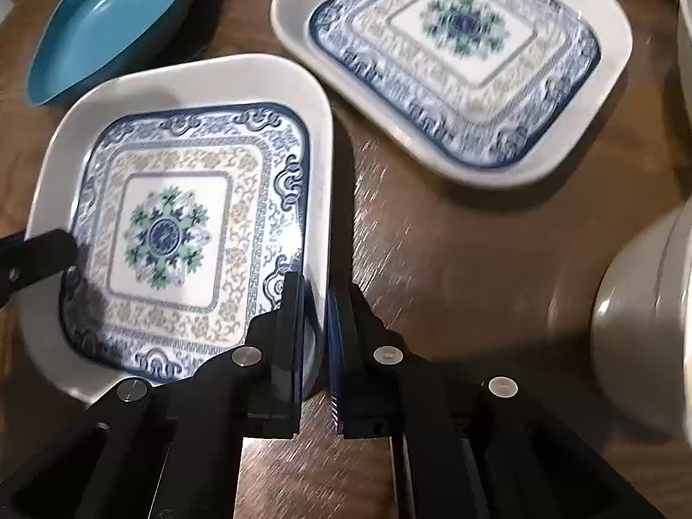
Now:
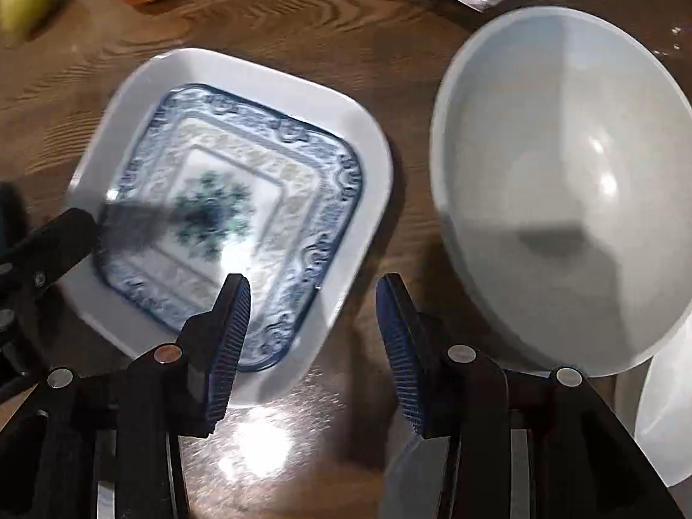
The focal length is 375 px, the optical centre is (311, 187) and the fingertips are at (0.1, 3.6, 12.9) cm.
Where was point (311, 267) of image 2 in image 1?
[554, 93]
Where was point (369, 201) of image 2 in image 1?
[606, 68]
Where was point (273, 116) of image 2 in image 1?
out of view
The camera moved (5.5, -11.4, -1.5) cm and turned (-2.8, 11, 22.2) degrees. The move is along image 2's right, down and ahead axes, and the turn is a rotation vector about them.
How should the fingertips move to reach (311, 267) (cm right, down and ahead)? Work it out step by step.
Match in image 1: (554, 93)
Lens distortion: too large to triangulate
Depth by eye ~ 16.2 cm
Right of the camera = (x - centre x) * depth / focal length = (311 - 311) * 16.2 / 375 = 0.0 cm
Down from the camera = (y - centre y) * depth / focal length = (267 - 187) * 16.2 / 375 = 3.5 cm
From the fingertips = (right, down, depth) - fingertips = (0.0, 3.5, 16.2) - (0.1, 3.6, 12.9) = (-0.1, -0.1, 3.3) cm
Between the fingers? no
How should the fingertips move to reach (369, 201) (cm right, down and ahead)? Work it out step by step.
Match in image 1: (606, 68)
Lens distortion: too large to triangulate
Depth by eye ~ 16.4 cm
Right of the camera = (x - centre x) * depth / focal length = (369 - 311) * 16.4 / 375 = 2.5 cm
Down from the camera = (y - centre y) * depth / focal length = (201 - 187) * 16.4 / 375 = 0.6 cm
From the fingertips = (right, down, depth) - fingertips = (2.5, 0.6, 16.4) - (0.1, 3.6, 12.9) = (2.4, -3.0, 3.5) cm
Between the fingers? no
